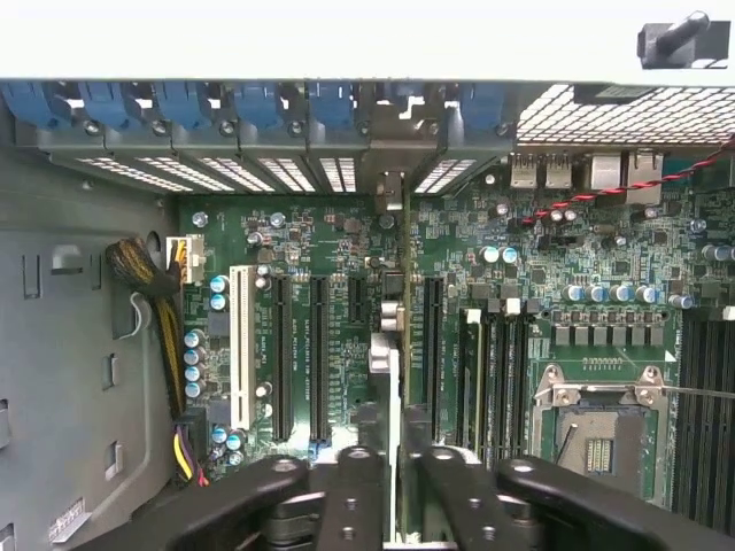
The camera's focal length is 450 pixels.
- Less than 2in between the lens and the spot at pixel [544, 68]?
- Nope
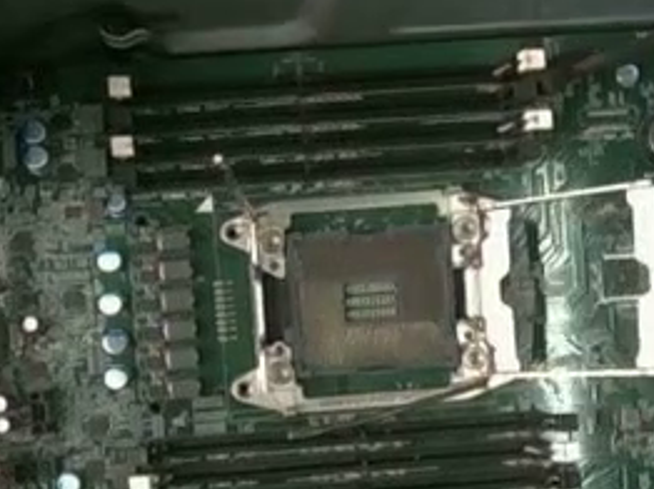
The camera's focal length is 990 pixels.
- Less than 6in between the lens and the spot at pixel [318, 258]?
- Nope
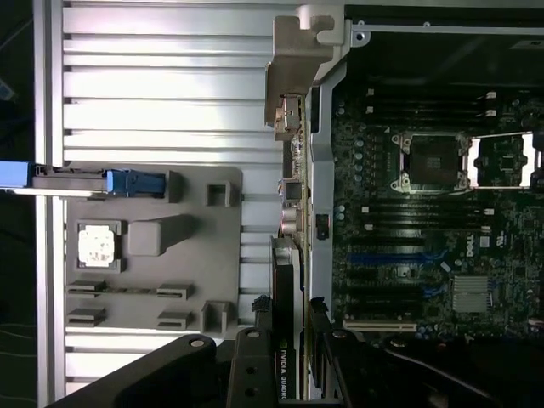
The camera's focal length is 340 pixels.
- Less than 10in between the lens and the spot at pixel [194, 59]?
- Nope
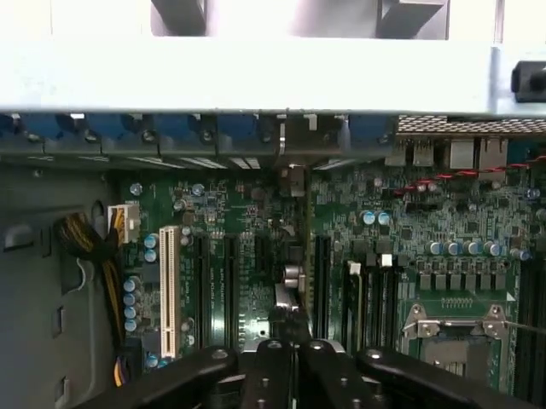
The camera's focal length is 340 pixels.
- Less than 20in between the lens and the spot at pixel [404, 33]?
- Yep
